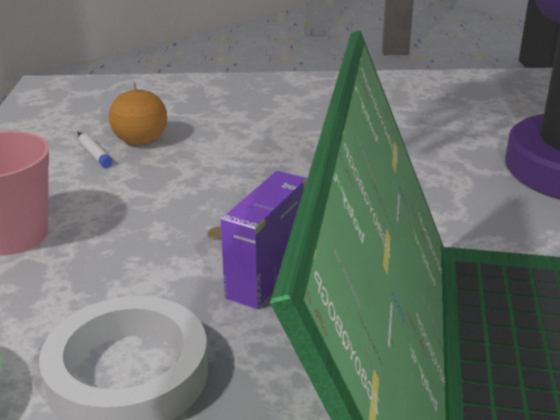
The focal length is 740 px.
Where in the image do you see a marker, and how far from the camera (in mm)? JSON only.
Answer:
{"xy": [95, 150], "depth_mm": 743}

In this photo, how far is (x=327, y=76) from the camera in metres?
0.95

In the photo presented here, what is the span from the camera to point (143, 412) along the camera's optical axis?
43.5cm

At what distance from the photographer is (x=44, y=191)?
23.64 inches

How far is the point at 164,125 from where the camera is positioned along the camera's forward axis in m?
0.77

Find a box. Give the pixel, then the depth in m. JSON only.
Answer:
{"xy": [258, 237], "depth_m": 0.513}

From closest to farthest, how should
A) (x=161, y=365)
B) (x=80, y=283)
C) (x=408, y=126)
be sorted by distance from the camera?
1. (x=161, y=365)
2. (x=80, y=283)
3. (x=408, y=126)

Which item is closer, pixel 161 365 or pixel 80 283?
pixel 161 365

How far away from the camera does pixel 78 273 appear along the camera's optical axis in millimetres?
581

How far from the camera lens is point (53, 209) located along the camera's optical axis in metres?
0.67

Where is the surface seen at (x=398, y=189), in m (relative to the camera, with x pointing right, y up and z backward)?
(0.077, 0.013, -0.478)

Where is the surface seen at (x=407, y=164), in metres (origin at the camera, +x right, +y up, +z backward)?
(0.093, 0.033, -0.535)

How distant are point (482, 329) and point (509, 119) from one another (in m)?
0.40

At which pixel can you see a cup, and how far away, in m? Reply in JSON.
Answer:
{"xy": [1, 199], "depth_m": 0.568}

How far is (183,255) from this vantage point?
0.60 metres

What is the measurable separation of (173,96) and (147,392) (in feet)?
1.72

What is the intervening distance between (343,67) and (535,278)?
0.747ft

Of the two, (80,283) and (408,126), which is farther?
(408,126)

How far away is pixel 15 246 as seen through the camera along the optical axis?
23.64 inches

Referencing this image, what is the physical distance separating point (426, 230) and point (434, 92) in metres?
0.41
